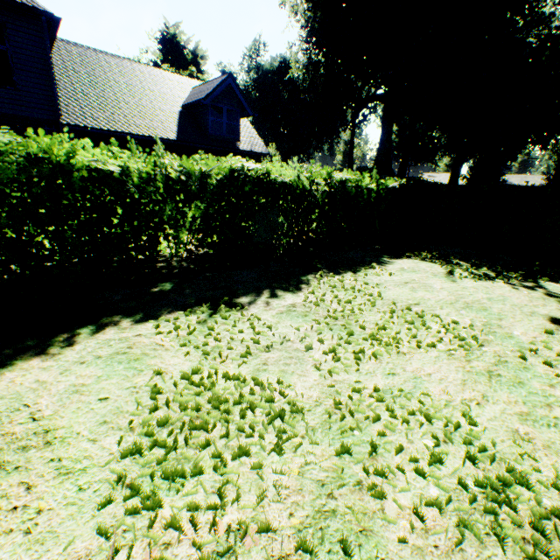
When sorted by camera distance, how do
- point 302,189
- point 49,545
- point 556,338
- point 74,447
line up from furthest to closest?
point 302,189 > point 556,338 > point 74,447 > point 49,545

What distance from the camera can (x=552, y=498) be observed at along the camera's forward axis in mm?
2102

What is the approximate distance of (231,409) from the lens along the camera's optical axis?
2555mm

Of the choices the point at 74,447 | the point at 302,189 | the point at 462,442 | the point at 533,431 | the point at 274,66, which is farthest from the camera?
the point at 274,66

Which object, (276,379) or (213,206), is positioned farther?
(213,206)

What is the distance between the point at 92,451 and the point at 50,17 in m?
14.7

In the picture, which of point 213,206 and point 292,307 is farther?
point 213,206

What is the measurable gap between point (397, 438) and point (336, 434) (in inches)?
21.2

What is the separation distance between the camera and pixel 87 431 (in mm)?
2197

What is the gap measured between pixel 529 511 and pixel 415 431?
2.72 ft

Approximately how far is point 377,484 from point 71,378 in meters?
2.88

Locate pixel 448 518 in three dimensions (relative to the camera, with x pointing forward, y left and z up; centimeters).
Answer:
(189, -114, -161)

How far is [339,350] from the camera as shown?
3861 mm

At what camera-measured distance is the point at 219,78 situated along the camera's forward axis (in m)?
15.2

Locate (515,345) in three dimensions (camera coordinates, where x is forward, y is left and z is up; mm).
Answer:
(4070, -3428, -948)

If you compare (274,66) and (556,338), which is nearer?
(556,338)

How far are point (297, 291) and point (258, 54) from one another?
2659 inches

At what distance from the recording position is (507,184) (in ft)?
156

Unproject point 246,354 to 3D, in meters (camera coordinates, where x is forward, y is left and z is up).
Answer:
(3.51, 0.42, -0.94)

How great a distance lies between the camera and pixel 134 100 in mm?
14031

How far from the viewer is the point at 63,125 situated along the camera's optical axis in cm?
1088

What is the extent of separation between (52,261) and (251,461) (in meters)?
4.11

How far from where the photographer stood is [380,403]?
2.94 metres
